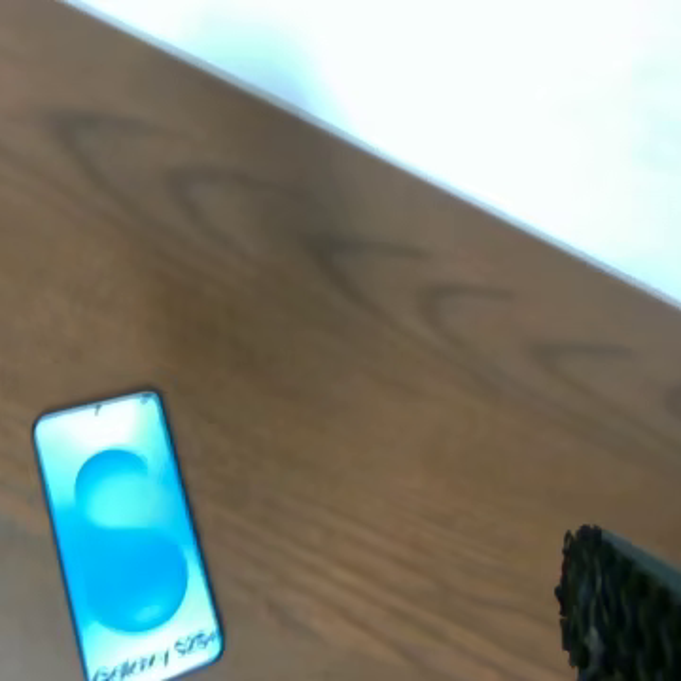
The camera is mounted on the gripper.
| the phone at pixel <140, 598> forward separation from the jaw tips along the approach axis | 169 mm |
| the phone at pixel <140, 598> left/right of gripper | left |
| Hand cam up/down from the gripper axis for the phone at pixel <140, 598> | down |
